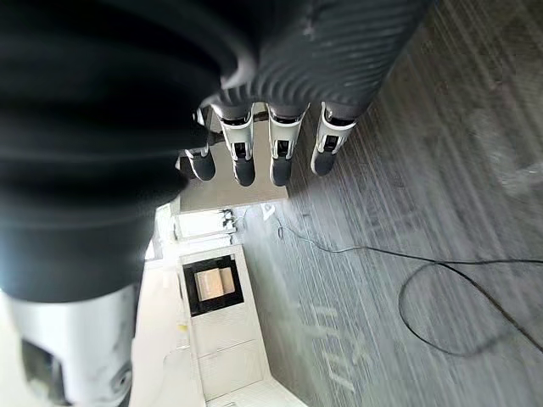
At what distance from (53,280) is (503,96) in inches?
35.86

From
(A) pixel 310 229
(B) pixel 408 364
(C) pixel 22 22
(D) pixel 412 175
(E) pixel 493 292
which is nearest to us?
(C) pixel 22 22

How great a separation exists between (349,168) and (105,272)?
1.23 metres

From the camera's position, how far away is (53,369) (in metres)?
0.06

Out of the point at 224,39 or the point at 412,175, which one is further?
the point at 412,175

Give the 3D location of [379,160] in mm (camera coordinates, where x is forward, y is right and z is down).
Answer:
(1023, 468, -226)

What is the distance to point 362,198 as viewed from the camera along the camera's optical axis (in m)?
1.15

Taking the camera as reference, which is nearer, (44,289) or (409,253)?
(44,289)

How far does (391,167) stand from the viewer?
38.56 inches

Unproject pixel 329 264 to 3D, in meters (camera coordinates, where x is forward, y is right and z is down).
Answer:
(1.503, 0.405, 0.256)

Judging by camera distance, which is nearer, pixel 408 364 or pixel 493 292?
pixel 493 292

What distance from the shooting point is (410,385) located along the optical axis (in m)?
1.10

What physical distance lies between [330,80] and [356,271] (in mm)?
1320

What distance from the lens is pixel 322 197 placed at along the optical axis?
143.9cm

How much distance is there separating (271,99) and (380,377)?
1.53 metres

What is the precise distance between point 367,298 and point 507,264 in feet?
2.05

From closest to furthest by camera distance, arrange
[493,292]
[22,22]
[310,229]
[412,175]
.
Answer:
[22,22], [493,292], [412,175], [310,229]

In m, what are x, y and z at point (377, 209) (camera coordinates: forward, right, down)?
(1.082, 0.488, -0.040)

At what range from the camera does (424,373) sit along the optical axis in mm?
1018

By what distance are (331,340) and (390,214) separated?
99.1 cm

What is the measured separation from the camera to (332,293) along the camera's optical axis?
1540 millimetres

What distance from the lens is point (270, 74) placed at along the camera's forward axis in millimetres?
81

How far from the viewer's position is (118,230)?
0.06 metres
